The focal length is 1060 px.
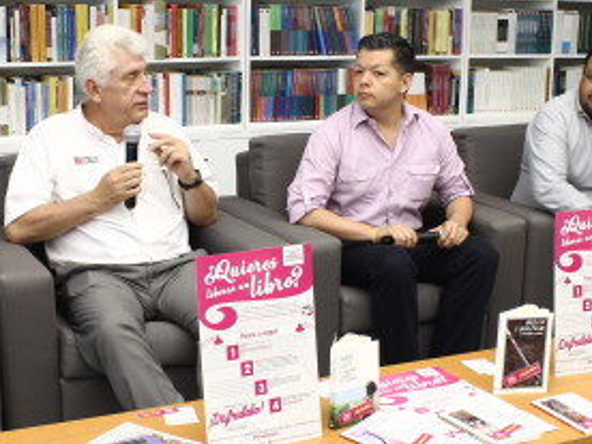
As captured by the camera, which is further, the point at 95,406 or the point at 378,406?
the point at 95,406

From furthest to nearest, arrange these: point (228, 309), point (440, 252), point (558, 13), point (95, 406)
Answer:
1. point (558, 13)
2. point (440, 252)
3. point (95, 406)
4. point (228, 309)

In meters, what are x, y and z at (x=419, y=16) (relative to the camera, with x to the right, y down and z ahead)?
(0.64, -1.08, 5.50)

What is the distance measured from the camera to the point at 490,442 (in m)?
2.23

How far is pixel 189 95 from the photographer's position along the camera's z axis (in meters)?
4.99

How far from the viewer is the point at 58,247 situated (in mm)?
3088

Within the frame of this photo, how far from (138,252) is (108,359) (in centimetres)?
44

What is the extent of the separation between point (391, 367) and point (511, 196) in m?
1.64

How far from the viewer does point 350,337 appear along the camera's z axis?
232 cm

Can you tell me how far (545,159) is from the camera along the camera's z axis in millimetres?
3841

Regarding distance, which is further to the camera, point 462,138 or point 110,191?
point 462,138

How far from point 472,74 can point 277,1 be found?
1.15m

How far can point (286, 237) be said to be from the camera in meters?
3.26

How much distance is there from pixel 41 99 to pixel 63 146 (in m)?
1.68

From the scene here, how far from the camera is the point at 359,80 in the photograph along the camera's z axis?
11.6 feet

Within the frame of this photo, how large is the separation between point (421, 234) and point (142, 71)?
42.4 inches

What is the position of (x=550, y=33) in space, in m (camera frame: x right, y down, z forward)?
(1.42, -1.06, 5.89)

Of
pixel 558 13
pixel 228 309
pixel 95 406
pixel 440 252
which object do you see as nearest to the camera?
pixel 228 309

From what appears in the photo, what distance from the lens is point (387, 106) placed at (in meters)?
3.56

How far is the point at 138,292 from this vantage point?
9.96 ft

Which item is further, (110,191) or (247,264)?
(110,191)

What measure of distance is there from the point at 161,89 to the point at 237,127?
41 cm

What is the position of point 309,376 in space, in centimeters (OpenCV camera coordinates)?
(3, 33, 225)
